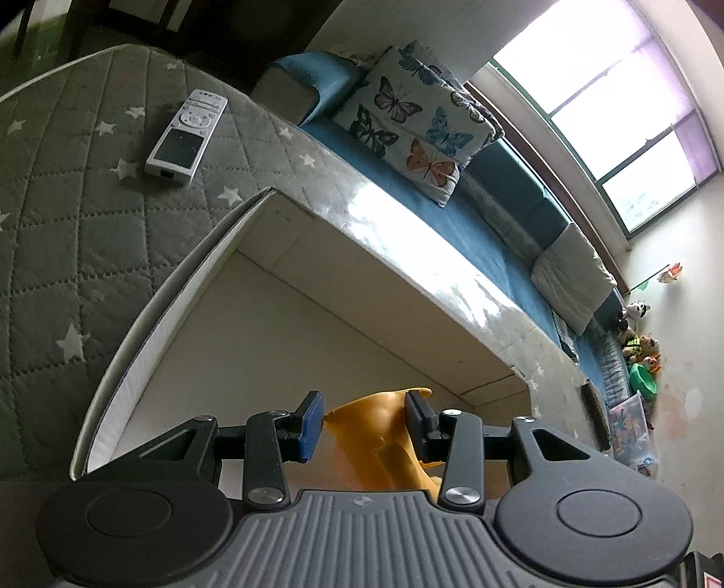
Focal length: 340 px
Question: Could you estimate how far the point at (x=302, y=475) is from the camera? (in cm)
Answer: 19.7 centimeters.

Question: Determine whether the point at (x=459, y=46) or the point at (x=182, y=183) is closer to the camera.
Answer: The point at (x=182, y=183).

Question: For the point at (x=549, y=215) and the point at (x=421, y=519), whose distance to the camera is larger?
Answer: The point at (x=549, y=215).

